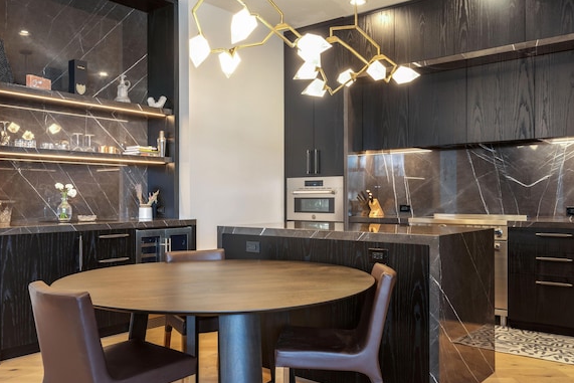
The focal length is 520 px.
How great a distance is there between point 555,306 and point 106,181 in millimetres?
3745

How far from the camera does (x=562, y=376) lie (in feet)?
9.55

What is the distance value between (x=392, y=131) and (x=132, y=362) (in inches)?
144

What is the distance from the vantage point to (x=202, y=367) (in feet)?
10.3

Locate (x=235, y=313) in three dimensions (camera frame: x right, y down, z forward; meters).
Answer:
(-0.16, 0.37, 1.59)

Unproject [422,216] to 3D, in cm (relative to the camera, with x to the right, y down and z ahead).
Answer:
(131, 24, 499)

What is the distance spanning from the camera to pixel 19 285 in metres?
3.34

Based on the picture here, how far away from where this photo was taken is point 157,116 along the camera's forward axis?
4.59 metres

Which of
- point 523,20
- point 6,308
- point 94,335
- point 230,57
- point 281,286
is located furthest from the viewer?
point 523,20

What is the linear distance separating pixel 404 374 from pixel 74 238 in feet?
7.83

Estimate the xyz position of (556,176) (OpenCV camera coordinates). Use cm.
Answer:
(225, -13, 431)

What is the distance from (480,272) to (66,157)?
119 inches

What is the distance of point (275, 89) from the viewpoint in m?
5.35

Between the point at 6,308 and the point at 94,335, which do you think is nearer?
the point at 94,335

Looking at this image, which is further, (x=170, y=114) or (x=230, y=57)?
(x=170, y=114)

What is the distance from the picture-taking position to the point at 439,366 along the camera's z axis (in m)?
2.40

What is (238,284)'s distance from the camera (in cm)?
202

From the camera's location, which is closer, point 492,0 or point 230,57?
point 230,57

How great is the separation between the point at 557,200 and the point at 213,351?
3.04 m

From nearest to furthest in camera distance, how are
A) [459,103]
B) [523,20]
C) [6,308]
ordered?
[6,308] < [523,20] < [459,103]

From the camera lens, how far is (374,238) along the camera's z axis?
2.64 meters

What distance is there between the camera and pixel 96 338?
1626 mm

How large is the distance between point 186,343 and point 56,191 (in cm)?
262
